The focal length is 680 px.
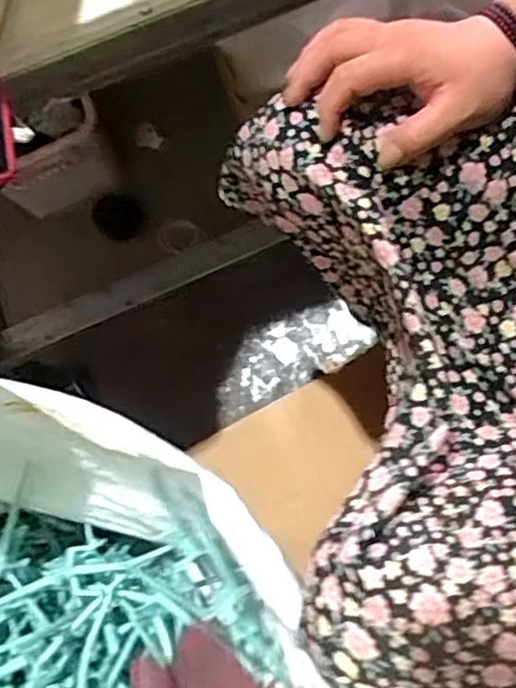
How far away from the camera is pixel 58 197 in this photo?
115.8 centimetres

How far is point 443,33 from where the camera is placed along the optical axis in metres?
0.39

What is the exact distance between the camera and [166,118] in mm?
1177

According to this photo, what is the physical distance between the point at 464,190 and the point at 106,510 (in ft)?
1.42

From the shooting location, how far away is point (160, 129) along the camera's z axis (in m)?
1.19

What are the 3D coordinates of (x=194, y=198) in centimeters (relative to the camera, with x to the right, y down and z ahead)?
(-10.1, -24.9, 116.4)

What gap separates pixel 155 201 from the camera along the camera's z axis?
1.15 metres

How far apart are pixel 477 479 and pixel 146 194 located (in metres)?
0.90

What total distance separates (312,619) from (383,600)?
0.177ft

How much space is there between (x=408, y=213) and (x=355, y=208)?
54 mm

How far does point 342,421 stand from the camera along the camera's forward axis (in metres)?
0.86

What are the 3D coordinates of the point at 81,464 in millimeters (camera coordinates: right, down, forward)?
(-143, 99, 603)

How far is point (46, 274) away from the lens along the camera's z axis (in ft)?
3.63

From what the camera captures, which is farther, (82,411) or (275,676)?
(275,676)

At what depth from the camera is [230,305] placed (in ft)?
3.24

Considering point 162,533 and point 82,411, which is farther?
point 162,533

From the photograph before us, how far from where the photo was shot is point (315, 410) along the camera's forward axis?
34.00 inches

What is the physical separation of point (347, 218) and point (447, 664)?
0.824 ft

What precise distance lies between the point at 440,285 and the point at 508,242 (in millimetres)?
54

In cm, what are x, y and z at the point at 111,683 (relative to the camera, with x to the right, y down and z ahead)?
(-11.7, 28.1, 60.7)
